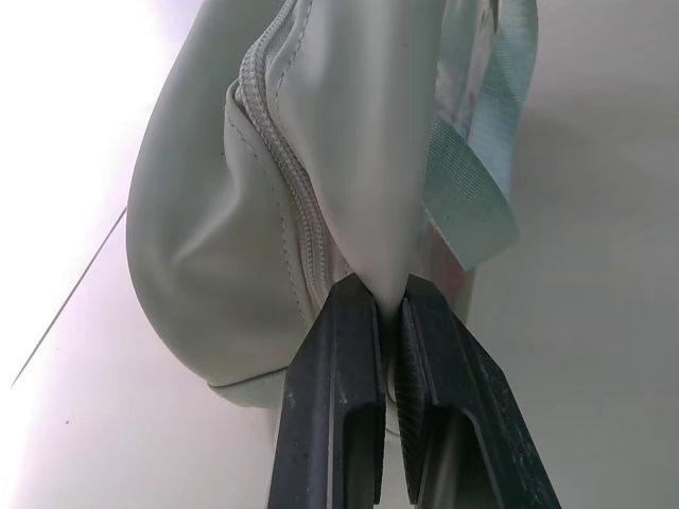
Distance between the zipper at (278, 159) and the spot at pixel (168, 90) please
1) 2.5 cm
2) 1.3 cm
3) 0.7 cm
4) 4.8 cm
-> 4
Please give distance of the spot at pixel (244, 223) from the spot at pixel (261, 119).
1) 2.4 cm
2) 4.5 cm
3) 1.3 cm
-> 1
What's the camera depth reading for the spot at pixel (261, 119)?
1) 9.0 cm
2) 15.0 cm
-> 1
How far from the camera would you say the zipper at (278, 159) is?
1) 9.2 cm
2) 19.0 cm
-> 1
Distance from camera: which is greater, the spot at pixel (5, 373) or the spot at pixel (359, 130)?
1) the spot at pixel (359, 130)
2) the spot at pixel (5, 373)
-> 2
So how far is the spot at pixel (332, 173) from the spot at pixel (5, 373)?
1) 17.2 cm
2) 11.1 cm
3) 26.8 cm
-> 3
How much distance separates the camera from the spot at pixel (244, 223)?
1) 40.8 cm
2) 20.1 cm
3) 9.9 cm
-> 3
